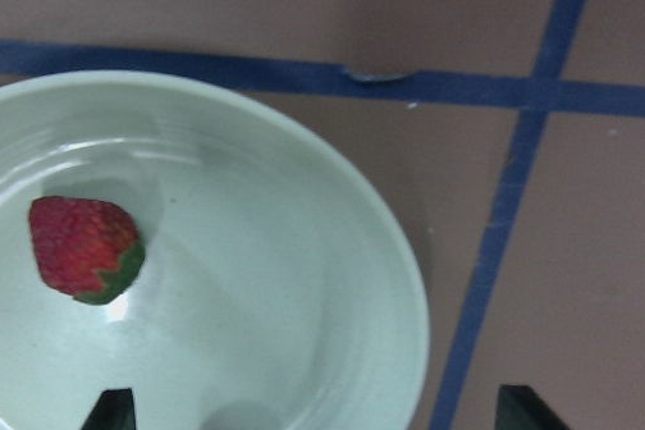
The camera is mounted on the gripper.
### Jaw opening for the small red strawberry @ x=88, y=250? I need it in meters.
Approx. 0.033m

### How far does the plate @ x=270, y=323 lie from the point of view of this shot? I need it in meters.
Approx. 0.217m

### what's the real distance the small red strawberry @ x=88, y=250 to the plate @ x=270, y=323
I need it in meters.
Approx. 0.071m

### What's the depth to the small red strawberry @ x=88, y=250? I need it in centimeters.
Approx. 17.9cm

